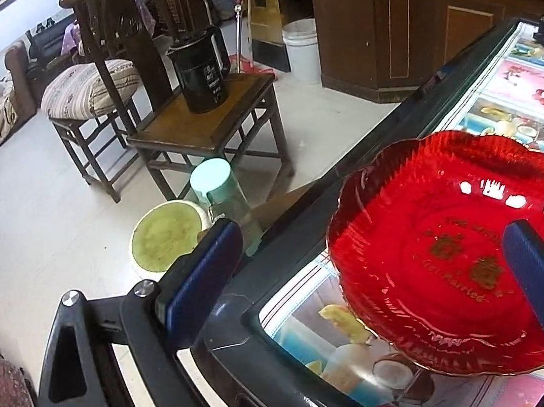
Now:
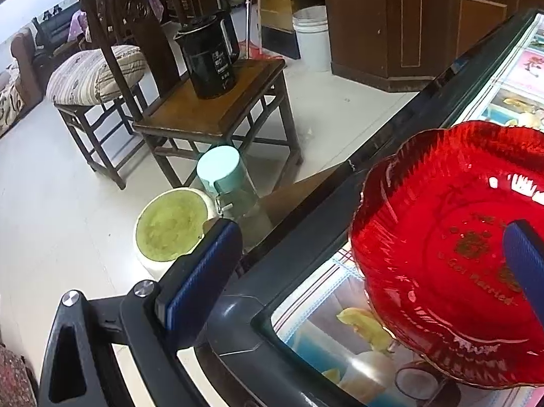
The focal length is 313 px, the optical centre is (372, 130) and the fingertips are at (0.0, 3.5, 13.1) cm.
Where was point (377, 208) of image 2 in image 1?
[355, 213]
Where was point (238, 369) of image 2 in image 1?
[231, 364]
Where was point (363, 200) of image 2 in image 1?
[340, 206]
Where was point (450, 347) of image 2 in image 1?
[423, 340]
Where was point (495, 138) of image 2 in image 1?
[468, 147]
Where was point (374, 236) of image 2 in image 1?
[350, 239]
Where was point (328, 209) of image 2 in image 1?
[312, 215]
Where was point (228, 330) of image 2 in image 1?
[221, 327]
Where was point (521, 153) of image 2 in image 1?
[494, 159]
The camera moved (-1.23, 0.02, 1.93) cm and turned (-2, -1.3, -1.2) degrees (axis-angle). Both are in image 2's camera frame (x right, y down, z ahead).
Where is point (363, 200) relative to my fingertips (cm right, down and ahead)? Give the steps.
Same point in image 1: (340, 206)
Lens distortion: small
With the camera's turn undone = (340, 206) rotated by (2, 1.3, 1.2) degrees = (346, 194)
Parallax in x = 346 - 363 = -17 px
Pixels from centre = 346 - 372 = -26 px
Depth = (focal length * move right - pixels from centre * move ahead) / parallax = (313 * (-1.23) - (-26) * 1.93) / (-17) = (-384.99 - (-50.18)) / (-17) = -334.81 / (-17) = 19.7 cm
Right of the camera = (x - centre x) * depth / focal length = (363 - 372) * 19.7 / 313 = -0.6 cm
Down from the camera = (y - centre y) * depth / focal length = (200 - 130) * 19.7 / 313 = 4.4 cm
From the fingertips = (right, down, depth) - fingertips = (-0.6, 4.4, 19.7) - (0.0, 3.5, 13.1) = (-0.6, 0.9, 6.6) cm
Between the fingers? no
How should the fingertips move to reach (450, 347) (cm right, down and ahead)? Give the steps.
Same point in image 1: (423, 340)
Lens distortion: too large to triangulate
Depth by eye: about 13.9 cm
Right of the camera: about 4.3 cm
Down from the camera: about 12.1 cm
From the fingertips = (right, down, depth) - fingertips = (4.3, 12.1, 13.9) - (0.0, 3.5, 13.1) = (4.3, 8.6, 0.8) cm
Between the fingers? no
